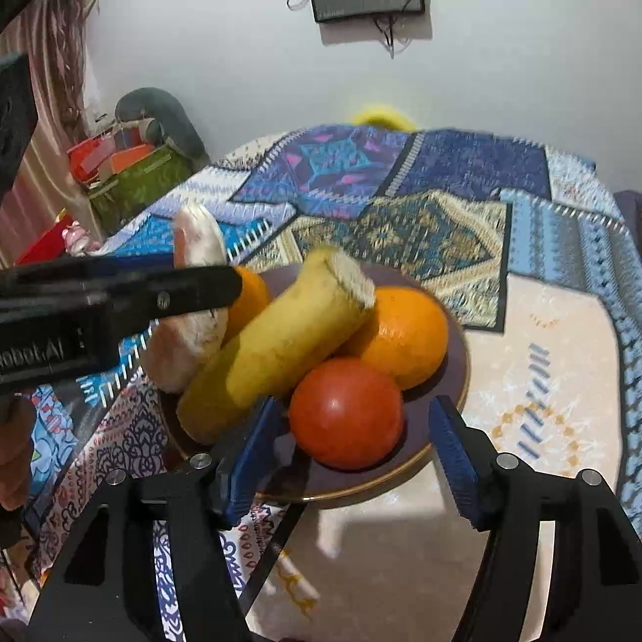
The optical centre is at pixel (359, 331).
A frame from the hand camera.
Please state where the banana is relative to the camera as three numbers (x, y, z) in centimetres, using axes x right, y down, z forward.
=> [-2.8, 0.8, 12.1]
